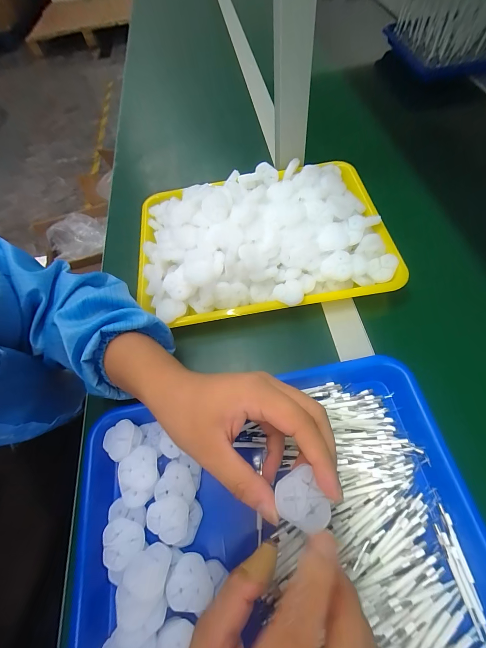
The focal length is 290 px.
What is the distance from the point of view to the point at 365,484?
0.846 ft

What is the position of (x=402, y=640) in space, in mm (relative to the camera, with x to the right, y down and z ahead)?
(114, 227, 206)

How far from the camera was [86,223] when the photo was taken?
777mm

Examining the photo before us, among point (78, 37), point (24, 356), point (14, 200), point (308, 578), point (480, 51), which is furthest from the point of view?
point (78, 37)

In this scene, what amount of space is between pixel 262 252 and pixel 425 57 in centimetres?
65.3

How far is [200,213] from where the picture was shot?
0.389 meters

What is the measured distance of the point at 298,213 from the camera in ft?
1.196

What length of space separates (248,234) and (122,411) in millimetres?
252

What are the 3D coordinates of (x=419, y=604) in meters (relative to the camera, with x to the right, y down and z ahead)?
(0.134, 0.213, 0.219)

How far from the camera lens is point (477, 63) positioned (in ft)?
1.924

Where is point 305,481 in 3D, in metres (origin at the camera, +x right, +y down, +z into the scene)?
(0.041, 0.104, 0.191)

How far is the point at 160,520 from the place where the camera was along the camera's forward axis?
0.826ft

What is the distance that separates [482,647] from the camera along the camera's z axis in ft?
0.685

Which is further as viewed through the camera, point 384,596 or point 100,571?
point 100,571

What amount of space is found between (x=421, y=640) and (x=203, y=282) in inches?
14.00

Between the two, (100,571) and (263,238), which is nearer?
(100,571)

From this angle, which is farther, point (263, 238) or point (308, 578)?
point (263, 238)

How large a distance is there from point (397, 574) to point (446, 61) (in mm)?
869

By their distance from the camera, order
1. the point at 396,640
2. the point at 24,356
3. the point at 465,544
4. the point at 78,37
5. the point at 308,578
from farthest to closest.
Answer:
the point at 78,37 > the point at 24,356 > the point at 465,544 > the point at 396,640 > the point at 308,578

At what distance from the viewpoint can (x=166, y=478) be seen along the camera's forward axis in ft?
0.892

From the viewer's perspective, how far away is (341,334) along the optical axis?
1.206 ft

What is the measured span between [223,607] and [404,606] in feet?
0.482

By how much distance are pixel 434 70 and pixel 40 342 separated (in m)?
0.860
